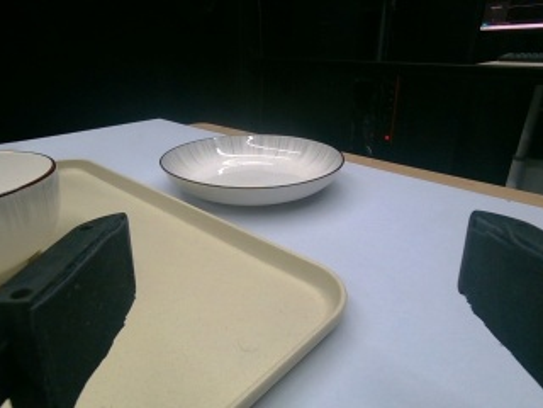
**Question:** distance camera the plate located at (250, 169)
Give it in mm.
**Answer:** Around 410 mm.

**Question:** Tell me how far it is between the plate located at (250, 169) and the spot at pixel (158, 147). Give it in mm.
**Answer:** Around 166 mm.

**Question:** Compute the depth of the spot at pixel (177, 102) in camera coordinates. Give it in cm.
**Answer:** Around 96.9 cm.

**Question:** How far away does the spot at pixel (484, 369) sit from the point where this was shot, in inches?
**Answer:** Around 6.5 in.

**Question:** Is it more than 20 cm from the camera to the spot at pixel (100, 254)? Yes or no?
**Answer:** No.

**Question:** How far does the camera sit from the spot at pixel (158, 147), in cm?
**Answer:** Around 50.4 cm.

